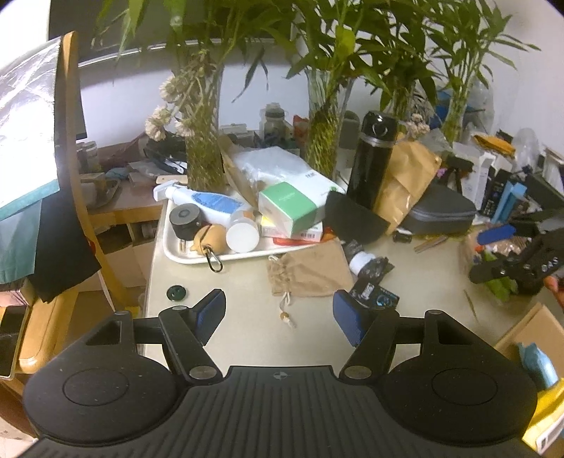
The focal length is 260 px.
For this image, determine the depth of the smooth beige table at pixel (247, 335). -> Around 331 mm.
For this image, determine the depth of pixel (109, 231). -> Around 781 mm.
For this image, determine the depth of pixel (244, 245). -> Around 420 mm.
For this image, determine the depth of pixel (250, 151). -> Around 583 mm.
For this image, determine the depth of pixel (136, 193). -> Around 731 mm.
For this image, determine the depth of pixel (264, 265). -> Around 432 mm.
